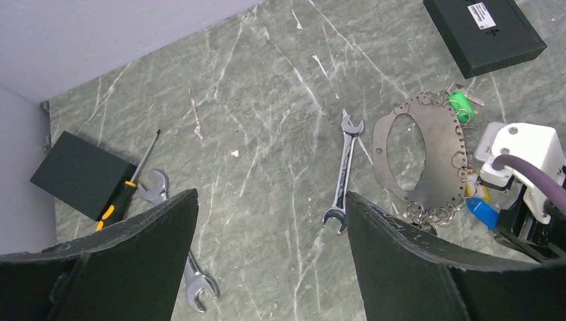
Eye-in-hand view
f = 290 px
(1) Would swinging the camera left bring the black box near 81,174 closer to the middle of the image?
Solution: yes
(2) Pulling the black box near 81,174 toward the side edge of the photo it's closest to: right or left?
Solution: left
